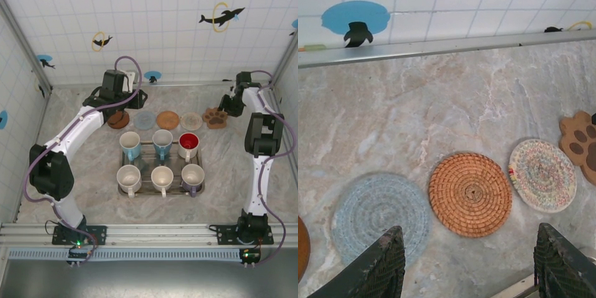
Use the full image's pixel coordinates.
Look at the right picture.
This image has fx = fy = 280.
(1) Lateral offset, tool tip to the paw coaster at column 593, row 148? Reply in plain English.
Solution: The lateral move that lines the hand up with the paw coaster at column 593, row 148 is 19.7 cm right.
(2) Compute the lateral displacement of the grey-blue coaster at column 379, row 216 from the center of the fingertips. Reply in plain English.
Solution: The lateral move that lines the hand up with the grey-blue coaster at column 379, row 216 is 9.6 cm left.
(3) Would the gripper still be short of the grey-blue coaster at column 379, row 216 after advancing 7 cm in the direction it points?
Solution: yep
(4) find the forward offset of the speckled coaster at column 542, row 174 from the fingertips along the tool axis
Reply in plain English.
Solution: In the gripper's forward direction, the gap from the tips to the speckled coaster at column 542, row 174 measures 25.4 cm.
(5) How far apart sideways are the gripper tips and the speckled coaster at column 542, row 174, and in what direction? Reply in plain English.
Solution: Measured sideways from the fingers, the position of the speckled coaster at column 542, row 174 is 10.3 cm right.
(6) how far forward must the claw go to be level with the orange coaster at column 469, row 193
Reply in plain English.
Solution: Depth-wise, along the approach, the orange coaster at column 469, row 193 lies in front of the fingers by 20.8 cm.
